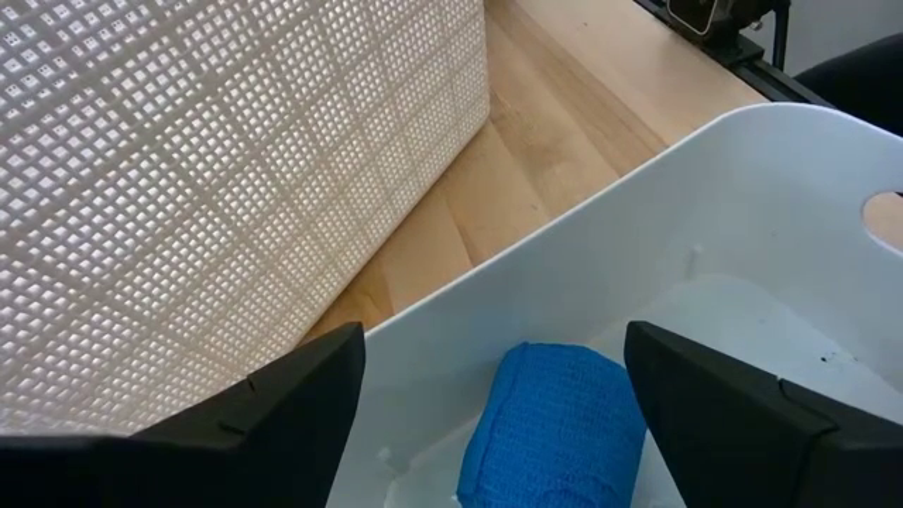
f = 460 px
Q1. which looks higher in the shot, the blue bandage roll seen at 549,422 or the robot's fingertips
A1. the robot's fingertips

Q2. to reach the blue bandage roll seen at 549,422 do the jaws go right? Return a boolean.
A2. true

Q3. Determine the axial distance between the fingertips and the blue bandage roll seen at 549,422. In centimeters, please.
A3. 1.3

